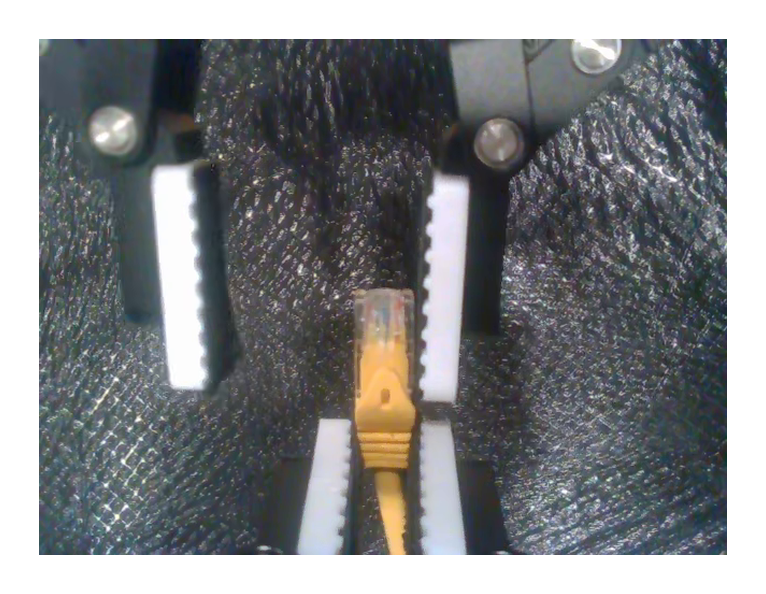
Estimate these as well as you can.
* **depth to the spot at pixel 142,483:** 39.6 cm
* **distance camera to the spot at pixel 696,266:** 37.0 cm
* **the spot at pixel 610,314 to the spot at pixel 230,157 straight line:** 24.2 cm
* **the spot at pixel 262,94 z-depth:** 39.9 cm
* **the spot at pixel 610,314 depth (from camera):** 37.3 cm
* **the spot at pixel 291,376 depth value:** 38.9 cm
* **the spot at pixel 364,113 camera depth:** 39.3 cm
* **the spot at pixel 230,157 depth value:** 39.9 cm
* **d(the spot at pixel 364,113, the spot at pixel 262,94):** 6.4 cm
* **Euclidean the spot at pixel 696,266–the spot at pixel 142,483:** 34.7 cm
